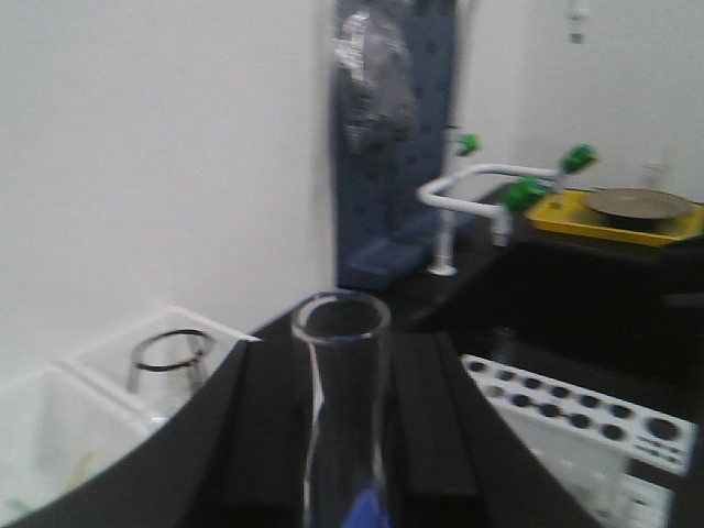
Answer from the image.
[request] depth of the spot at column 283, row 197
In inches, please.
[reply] 34.8 in
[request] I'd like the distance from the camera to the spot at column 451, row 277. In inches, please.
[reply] 40.9 in
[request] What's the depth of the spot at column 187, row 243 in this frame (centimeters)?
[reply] 74.9 cm
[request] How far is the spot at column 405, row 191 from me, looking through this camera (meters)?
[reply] 1.130 m
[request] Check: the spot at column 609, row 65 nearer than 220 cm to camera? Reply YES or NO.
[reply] YES
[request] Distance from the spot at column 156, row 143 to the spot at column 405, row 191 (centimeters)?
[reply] 58.1 cm
